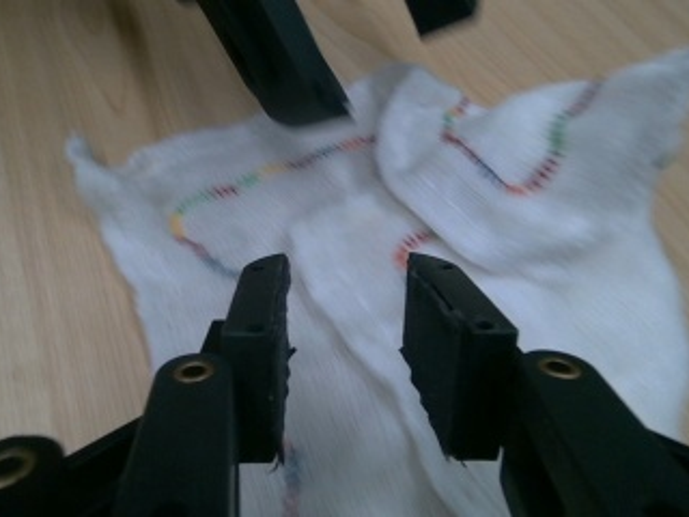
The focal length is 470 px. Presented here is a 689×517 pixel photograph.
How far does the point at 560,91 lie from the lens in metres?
0.165

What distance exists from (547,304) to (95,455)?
0.143m

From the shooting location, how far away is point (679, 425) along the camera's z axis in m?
0.161

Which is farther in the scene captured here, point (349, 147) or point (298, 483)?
point (349, 147)

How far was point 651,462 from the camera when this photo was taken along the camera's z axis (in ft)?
0.173

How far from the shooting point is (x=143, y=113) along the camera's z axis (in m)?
0.177

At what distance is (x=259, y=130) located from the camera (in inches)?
7.28

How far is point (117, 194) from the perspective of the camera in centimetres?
15.7

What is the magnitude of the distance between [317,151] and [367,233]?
4.2cm

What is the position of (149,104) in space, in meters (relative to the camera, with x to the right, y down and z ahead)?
(-0.077, -0.061, 0.180)

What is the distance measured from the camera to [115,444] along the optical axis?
0.059 metres

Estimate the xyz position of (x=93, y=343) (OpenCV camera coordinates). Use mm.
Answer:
(-74, 25, 131)

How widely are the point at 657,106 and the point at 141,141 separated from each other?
6.70 inches

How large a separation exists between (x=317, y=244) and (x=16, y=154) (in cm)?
11.1

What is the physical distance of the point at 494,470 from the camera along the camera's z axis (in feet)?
0.384

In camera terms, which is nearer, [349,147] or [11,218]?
[11,218]

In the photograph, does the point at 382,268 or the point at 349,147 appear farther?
the point at 349,147

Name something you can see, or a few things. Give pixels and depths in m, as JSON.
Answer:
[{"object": "cloth", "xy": [498, 248], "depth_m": 0.159}]
